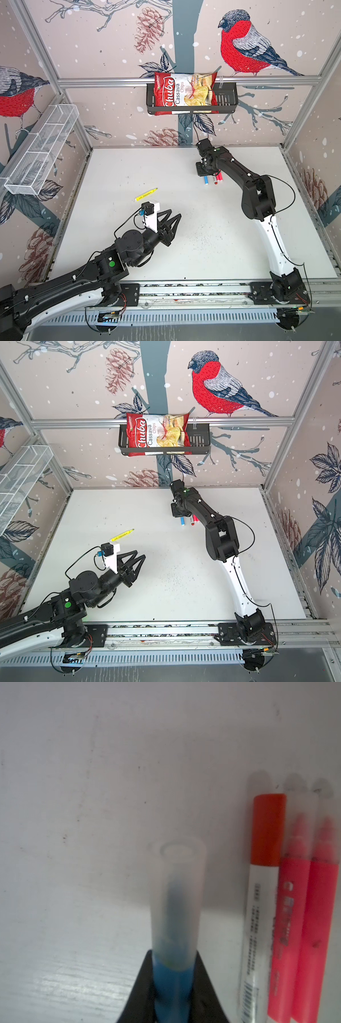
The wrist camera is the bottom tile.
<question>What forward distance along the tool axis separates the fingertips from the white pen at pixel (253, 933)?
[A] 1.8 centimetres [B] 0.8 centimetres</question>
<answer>[A]</answer>
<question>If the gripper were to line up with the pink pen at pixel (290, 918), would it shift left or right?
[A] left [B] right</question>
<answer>[B]</answer>
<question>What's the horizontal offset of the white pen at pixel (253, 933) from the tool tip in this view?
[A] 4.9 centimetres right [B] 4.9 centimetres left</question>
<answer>[A]</answer>
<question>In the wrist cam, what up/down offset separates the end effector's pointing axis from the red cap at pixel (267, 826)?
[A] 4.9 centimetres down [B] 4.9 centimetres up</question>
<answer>[B]</answer>
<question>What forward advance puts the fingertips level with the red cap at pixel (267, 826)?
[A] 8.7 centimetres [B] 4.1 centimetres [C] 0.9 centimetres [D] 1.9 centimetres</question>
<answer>[B]</answer>
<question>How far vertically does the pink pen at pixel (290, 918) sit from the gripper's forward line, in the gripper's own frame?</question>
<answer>0.4 centimetres up</answer>
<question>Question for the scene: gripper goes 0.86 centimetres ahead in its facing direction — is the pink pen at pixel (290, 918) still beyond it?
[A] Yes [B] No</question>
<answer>[A]</answer>
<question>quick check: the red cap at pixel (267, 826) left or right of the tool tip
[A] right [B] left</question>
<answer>[A]</answer>
